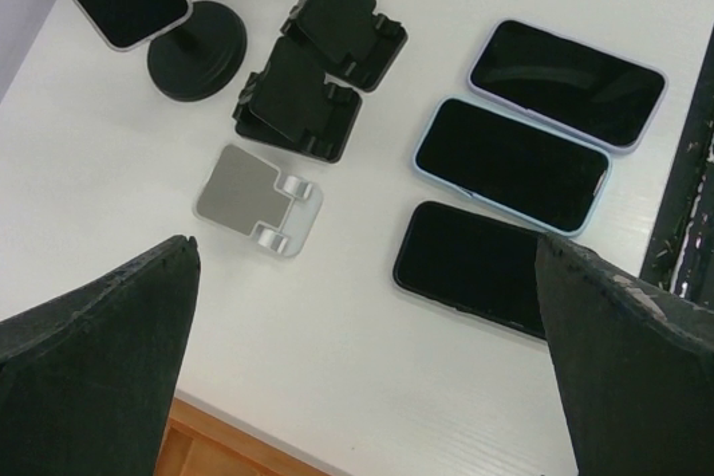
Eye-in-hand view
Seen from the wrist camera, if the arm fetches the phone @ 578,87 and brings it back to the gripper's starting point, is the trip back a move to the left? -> yes
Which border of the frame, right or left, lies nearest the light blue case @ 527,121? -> right
